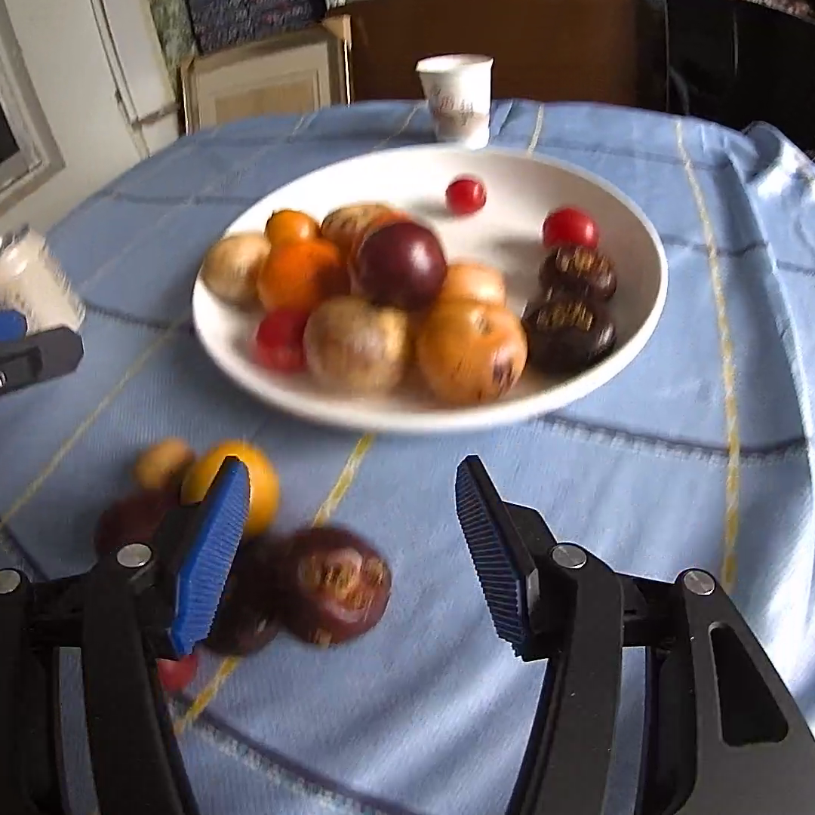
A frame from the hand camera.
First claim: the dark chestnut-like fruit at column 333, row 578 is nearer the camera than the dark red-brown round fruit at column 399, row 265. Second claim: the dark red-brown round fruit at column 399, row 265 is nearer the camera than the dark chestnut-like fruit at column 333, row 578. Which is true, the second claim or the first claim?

the first claim

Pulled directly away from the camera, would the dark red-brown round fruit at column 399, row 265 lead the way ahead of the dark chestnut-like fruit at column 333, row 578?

yes

